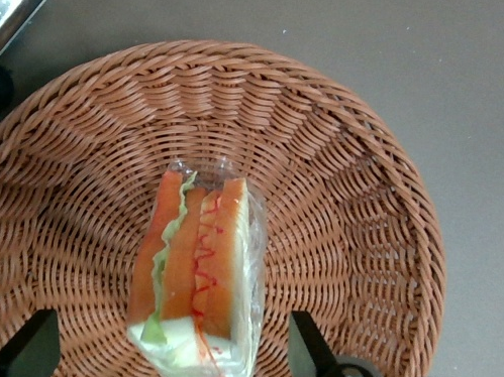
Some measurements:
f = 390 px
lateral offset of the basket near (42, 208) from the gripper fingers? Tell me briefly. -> 91 millimetres to the left, approximately.
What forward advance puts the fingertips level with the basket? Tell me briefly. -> I'd say 93 millimetres.
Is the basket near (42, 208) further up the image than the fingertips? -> Yes.
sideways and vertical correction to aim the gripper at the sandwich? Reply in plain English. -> 9 millimetres to the right and 18 millimetres up, then it's aligned.
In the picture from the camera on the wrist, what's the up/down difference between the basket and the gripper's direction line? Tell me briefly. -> You need 28 millimetres up.
